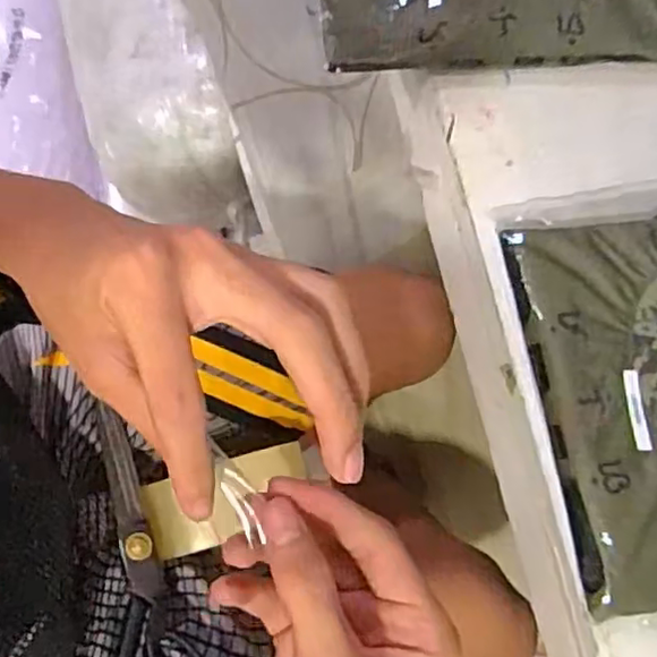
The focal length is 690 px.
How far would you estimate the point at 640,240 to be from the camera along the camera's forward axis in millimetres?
445

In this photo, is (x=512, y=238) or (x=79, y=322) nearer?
(x=79, y=322)

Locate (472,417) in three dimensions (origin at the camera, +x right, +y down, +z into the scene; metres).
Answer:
(0.135, 0.091, 0.739)

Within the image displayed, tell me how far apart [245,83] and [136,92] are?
0.23 metres

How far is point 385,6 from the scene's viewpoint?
1.524 feet

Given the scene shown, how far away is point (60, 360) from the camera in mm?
422

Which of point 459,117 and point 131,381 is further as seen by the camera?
point 459,117

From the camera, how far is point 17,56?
44.77 inches

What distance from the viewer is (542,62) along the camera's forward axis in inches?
18.59

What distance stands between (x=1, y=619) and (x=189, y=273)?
23.5 cm

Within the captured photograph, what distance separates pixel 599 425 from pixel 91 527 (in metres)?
0.29

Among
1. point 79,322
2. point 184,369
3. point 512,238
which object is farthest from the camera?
point 512,238

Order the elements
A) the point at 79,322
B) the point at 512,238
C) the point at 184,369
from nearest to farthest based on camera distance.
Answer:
the point at 184,369, the point at 79,322, the point at 512,238

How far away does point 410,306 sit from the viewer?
0.57 meters

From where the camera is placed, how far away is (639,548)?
1.329ft

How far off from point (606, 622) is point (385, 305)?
26.6 cm

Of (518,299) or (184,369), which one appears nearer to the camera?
(184,369)

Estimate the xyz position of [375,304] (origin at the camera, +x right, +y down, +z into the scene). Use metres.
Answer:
(0.030, -0.019, 0.575)

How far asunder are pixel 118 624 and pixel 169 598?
0.128 ft

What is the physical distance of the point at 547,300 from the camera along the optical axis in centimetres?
42.3

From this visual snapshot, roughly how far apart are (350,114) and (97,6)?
16.82 inches

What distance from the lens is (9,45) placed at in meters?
1.13

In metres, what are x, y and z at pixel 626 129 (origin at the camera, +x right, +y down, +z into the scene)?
(0.179, -0.125, 0.483)
